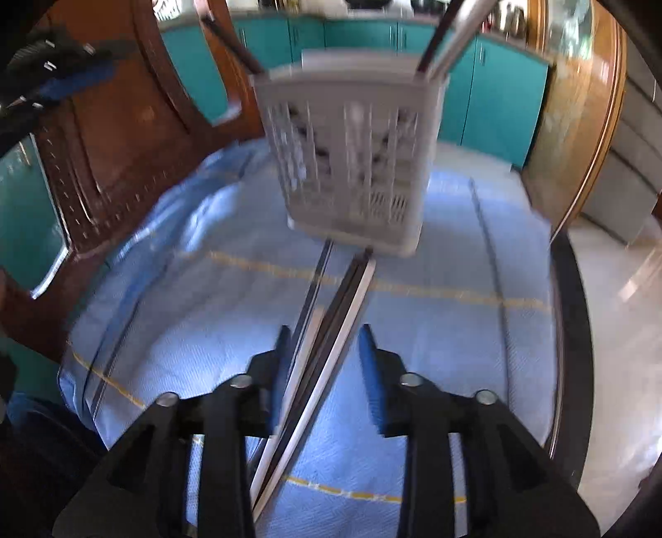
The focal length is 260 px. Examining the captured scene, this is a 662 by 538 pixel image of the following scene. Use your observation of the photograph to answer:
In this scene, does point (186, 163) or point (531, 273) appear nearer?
point (531, 273)

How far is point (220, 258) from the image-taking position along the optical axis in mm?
239

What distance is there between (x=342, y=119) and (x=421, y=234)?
5.69 inches

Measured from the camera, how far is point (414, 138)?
0.136m

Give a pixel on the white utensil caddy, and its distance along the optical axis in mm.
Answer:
(352,157), 166 mm

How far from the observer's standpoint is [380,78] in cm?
11.2

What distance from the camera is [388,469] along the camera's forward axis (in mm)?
119

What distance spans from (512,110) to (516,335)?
1.453 metres

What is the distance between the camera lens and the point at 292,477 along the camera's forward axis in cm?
12.0

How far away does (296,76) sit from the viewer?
12.6 cm

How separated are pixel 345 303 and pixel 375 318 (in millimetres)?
27

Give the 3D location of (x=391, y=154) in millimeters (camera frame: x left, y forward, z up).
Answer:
(-42, 152, 75)

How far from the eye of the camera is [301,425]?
0.143m

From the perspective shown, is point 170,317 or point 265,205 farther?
point 265,205

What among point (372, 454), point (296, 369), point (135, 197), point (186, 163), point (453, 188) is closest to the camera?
point (372, 454)

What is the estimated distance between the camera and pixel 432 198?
0.908 ft

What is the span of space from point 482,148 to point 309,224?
148.7cm

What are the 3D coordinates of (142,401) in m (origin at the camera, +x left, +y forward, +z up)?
(0.152, 0.147, -0.109)

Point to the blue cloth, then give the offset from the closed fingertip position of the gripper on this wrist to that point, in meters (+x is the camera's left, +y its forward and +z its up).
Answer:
(455, 331), offset (-0.098, 0.046, -0.012)
